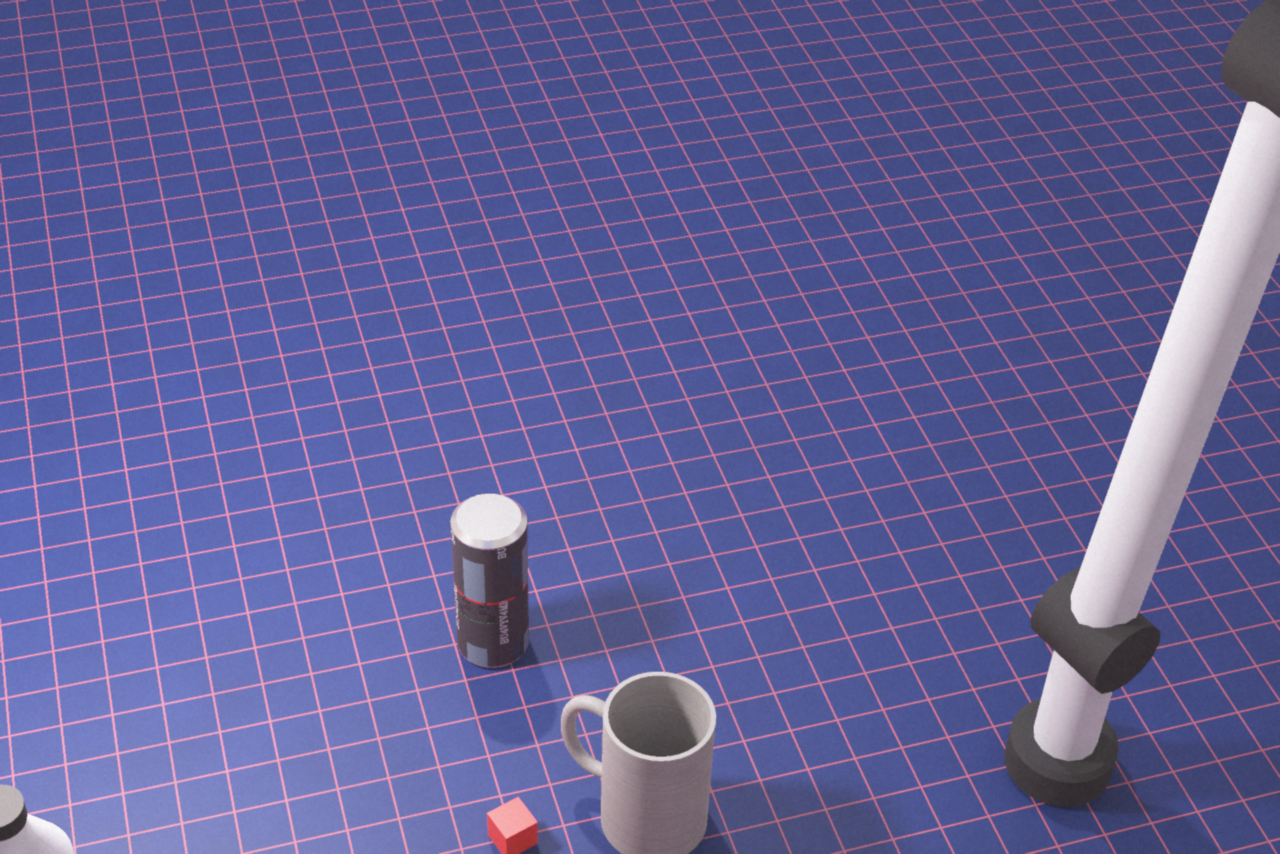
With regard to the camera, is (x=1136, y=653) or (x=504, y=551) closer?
(x=1136, y=653)

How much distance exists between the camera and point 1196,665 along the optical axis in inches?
57.76

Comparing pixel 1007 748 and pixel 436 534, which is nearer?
pixel 1007 748

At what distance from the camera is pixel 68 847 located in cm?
116.2

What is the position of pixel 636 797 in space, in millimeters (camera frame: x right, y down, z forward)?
(-2, 240, 1282)

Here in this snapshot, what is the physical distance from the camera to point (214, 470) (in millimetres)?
1588

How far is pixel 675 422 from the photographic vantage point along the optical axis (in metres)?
1.645

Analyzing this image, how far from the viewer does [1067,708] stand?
1321mm

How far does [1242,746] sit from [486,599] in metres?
0.549

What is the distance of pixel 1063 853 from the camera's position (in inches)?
52.82

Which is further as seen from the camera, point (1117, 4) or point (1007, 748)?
point (1117, 4)

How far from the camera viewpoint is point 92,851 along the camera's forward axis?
132.1cm

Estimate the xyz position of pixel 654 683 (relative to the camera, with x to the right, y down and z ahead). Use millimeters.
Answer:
(10, 170, 1307)

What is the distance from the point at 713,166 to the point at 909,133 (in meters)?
0.206

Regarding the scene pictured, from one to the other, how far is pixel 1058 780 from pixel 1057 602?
0.466 ft

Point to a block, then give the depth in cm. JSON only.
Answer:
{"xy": [512, 827], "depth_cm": 131.5}

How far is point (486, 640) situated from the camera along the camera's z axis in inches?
55.95

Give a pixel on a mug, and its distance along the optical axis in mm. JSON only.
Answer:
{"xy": [645, 785], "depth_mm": 1270}

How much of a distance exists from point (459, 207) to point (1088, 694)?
813 millimetres
